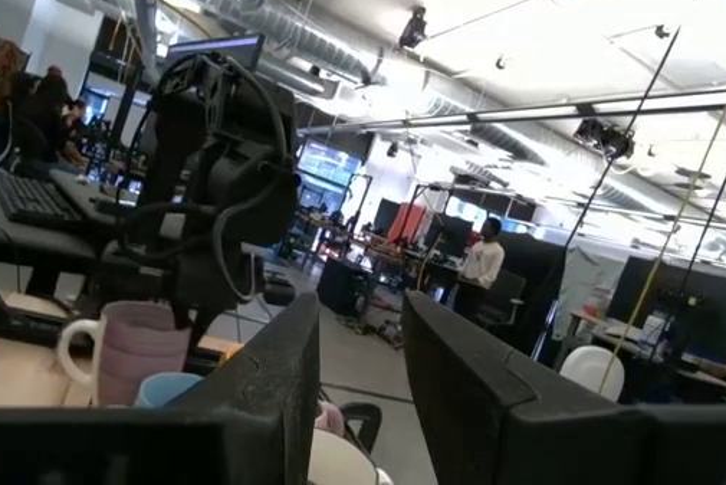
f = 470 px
**Question:** Identify whether the blue mug at (163, 384) is left or right of the gripper in the image.
**Answer:** left

**Question:** how far till the fingertips are even with the blue mug at (163, 384)
No need to be exact. Spell it out.
**Answer:** two hundred forty millimetres

**Question:** Q: lateral offset of the lavender mug at (141, 346) from the end effector's fingertips. No need to be exact. Spell it out.
**Answer:** left: one hundred eighty-three millimetres

**Question:** tcp to the lavender mug at (141, 346) along the approach axis, how far
No need to be exact. Spell it out.
**Answer:** two hundred eighty millimetres

